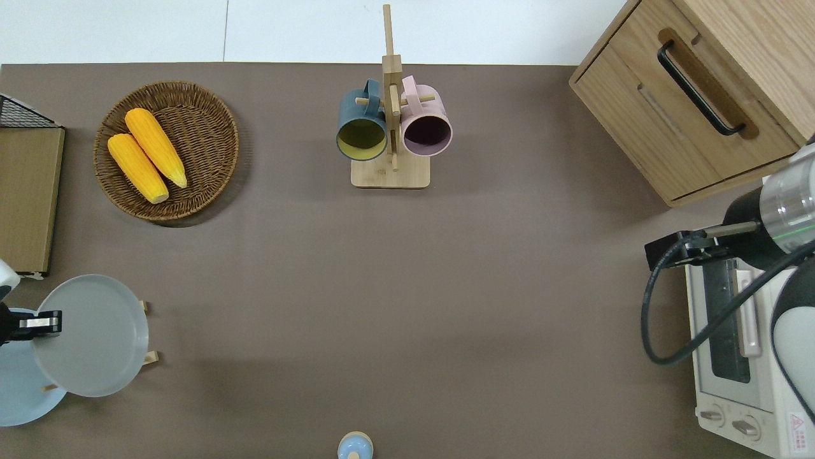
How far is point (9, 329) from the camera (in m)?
0.51
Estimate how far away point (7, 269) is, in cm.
45.7
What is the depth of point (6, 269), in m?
0.46
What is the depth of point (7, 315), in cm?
50.5
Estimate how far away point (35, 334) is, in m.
0.57
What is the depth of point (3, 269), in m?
0.45
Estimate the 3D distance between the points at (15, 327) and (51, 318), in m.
0.04
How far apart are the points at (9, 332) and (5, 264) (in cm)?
10.1
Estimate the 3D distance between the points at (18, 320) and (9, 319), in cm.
1.4
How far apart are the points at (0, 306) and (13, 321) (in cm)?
2.3
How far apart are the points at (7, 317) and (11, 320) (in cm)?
0.5
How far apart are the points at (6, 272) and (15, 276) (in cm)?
0.9
